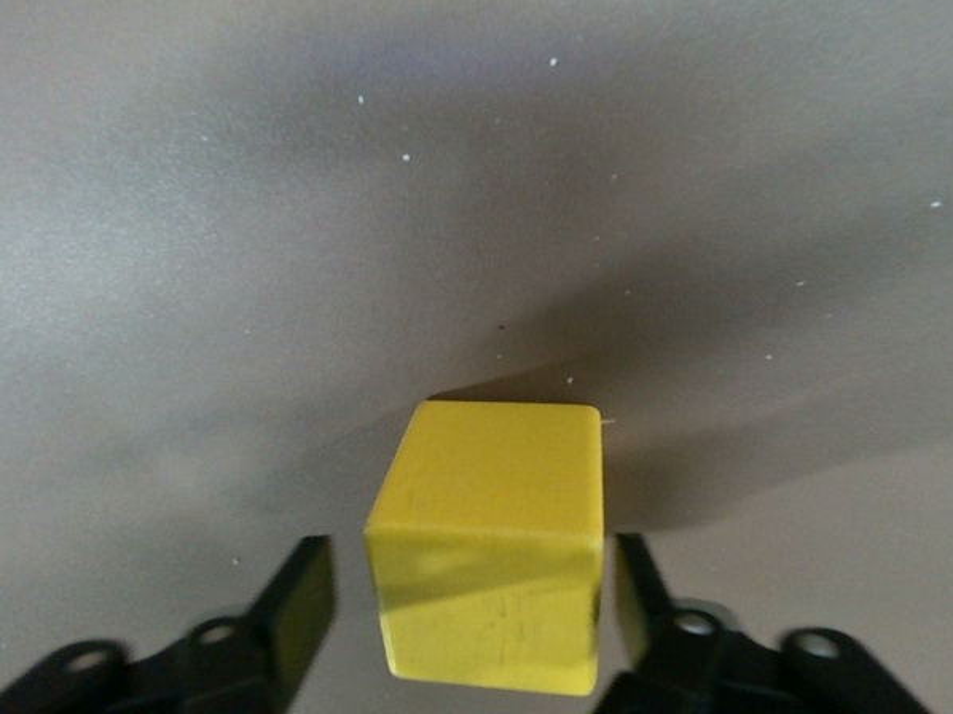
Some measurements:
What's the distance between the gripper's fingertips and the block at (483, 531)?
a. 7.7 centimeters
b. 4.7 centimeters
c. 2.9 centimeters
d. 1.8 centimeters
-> c. 2.9 centimeters
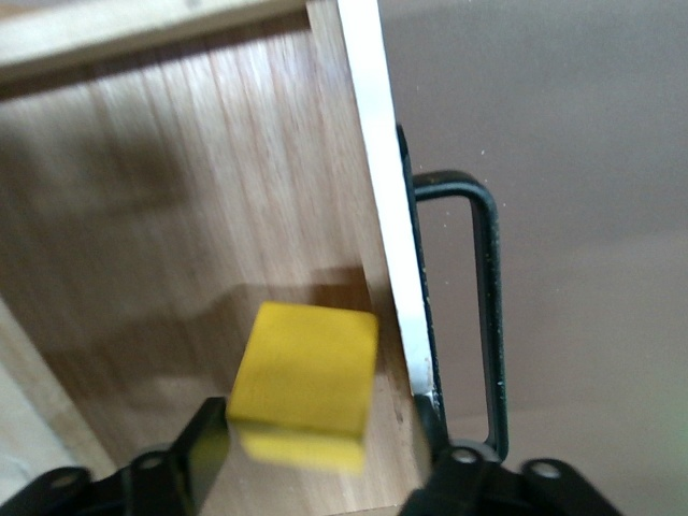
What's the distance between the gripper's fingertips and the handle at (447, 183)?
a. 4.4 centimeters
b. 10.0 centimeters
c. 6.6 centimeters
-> b. 10.0 centimeters
